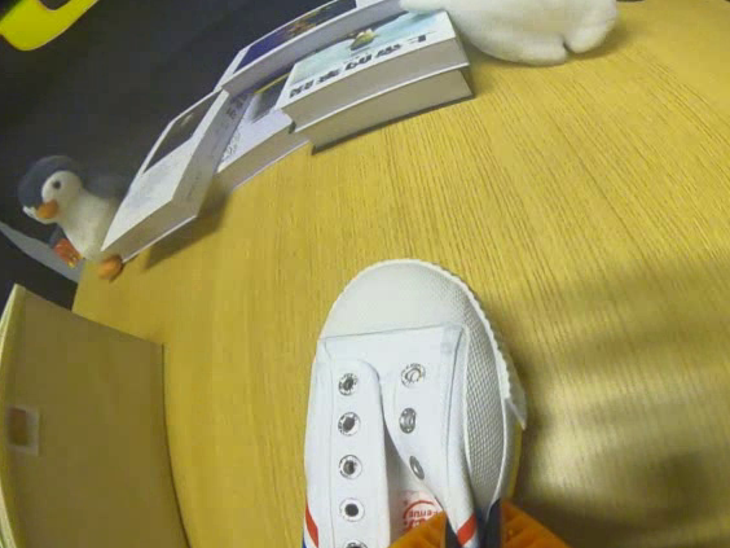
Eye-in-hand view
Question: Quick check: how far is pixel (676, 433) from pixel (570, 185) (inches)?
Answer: 7.2 in

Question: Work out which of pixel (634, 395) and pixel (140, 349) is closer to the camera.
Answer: Pixel (634, 395)

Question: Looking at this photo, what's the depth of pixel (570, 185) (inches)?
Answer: 9.7 in

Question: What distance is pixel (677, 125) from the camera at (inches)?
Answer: 8.9 in

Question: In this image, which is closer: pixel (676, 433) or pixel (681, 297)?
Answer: Pixel (676, 433)

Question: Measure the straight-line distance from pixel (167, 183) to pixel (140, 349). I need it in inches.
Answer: 7.8 in

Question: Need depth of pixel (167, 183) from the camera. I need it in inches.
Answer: 16.8 in

